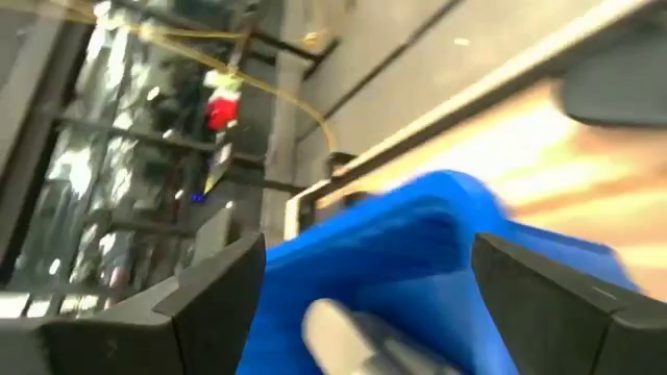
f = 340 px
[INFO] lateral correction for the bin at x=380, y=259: Right
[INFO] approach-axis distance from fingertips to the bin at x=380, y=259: 23.2 centimetres
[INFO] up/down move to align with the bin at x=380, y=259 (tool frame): 15.4 centimetres down
